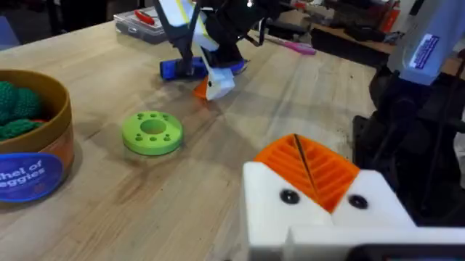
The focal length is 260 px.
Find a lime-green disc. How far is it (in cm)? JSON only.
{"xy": [152, 127], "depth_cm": 41.2}
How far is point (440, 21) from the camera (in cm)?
33.3
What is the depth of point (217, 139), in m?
0.43
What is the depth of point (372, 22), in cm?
188.9
